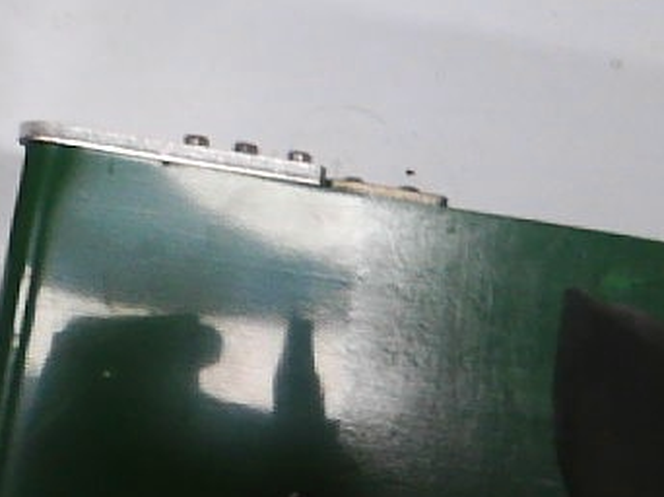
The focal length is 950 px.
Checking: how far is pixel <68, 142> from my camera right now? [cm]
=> 23.7 cm
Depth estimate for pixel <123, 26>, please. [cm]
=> 31.2 cm
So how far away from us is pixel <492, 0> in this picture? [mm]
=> 334 mm
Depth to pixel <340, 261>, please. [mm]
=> 247 mm
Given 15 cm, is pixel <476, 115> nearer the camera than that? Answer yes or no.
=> No
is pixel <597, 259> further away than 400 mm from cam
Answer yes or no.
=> No
